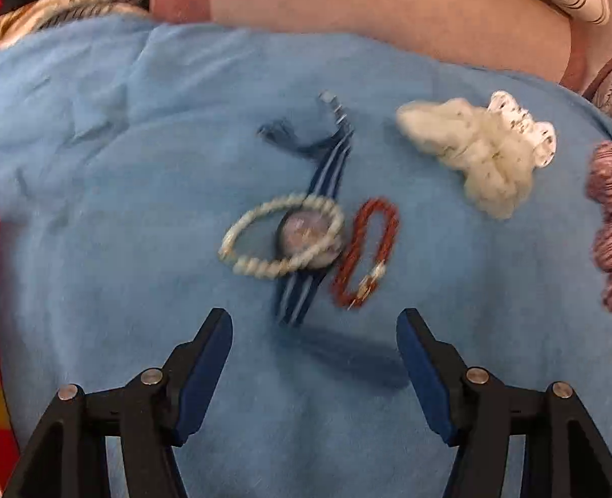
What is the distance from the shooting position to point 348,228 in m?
0.186

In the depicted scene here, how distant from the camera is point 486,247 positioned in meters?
0.193

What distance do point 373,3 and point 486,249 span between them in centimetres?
34.9

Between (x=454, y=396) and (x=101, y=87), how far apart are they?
13.00 inches

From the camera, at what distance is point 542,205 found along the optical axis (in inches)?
8.95

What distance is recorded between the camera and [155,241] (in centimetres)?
15.7

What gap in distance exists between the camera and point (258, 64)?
25.6 centimetres

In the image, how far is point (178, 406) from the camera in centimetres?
6.6

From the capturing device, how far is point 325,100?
21.0 cm

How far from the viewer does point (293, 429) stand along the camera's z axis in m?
0.130

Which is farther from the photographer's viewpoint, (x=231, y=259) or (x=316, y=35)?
(x=316, y=35)

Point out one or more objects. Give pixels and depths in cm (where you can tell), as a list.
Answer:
- red beaded bracelet [367, 252]
- blue striped watch [314, 229]: 17.2 cm
- blue cloth [117, 108]: 20.2 cm
- pearl bracelet [281, 237]
- cream scrunchie [475, 148]: 18.8 cm

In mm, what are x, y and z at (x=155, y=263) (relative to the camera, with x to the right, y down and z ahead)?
(-80, 8, 151)

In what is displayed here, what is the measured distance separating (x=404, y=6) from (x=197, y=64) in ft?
0.955

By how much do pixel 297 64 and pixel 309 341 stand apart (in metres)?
0.256

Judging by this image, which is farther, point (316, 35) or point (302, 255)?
point (316, 35)

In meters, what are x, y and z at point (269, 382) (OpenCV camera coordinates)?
(-0.018, 0.064, 0.139)

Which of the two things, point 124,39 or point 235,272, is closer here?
point 235,272
